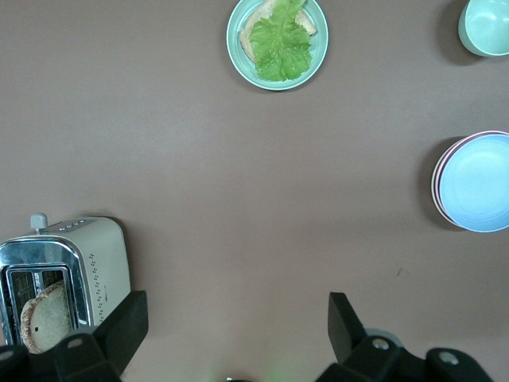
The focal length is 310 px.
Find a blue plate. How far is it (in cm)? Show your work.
Location: (474, 179)
Edges: (474, 139), (474, 231)
Apparent span = 231 - 139 = 92 px
Physical span ≈ 19.0 cm
Depth = focal length · physical span / apparent span = 310 · 19.0 / 92 = 64.0 cm
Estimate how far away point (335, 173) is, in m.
0.66
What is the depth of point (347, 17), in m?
0.61
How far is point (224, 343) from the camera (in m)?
0.72
